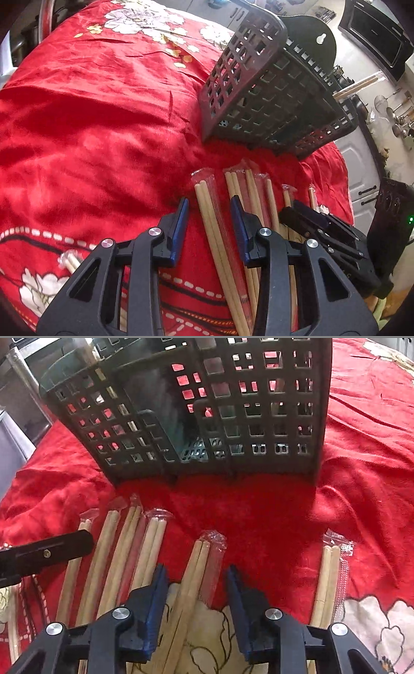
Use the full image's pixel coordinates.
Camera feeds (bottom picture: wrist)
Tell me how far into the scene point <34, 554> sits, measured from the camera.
10.4 cm.
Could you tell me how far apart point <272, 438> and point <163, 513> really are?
8.5 cm.
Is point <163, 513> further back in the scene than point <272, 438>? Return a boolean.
True
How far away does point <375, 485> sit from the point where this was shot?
11.1 cm.
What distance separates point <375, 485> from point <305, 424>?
5.9 cm.
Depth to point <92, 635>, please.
6.1 cm.
